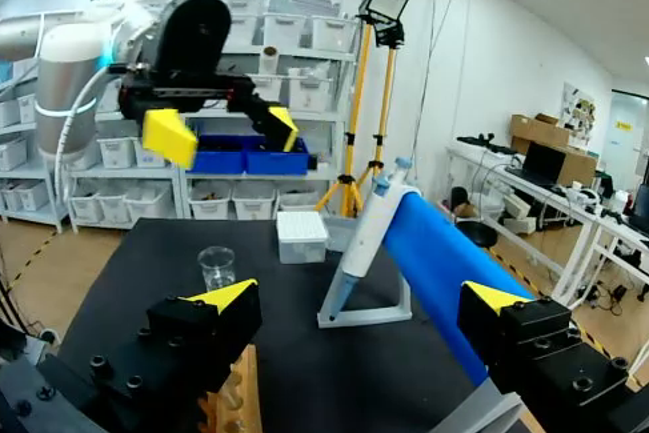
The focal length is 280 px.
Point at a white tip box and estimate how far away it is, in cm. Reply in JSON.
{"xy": [300, 235], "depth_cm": 58.1}
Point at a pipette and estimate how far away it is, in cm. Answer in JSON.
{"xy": [363, 237], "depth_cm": 30.3}
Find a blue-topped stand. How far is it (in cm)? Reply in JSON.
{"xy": [436, 268], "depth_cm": 21.9}
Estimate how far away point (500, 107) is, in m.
2.885
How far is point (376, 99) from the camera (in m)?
2.401
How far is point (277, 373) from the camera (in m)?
0.321
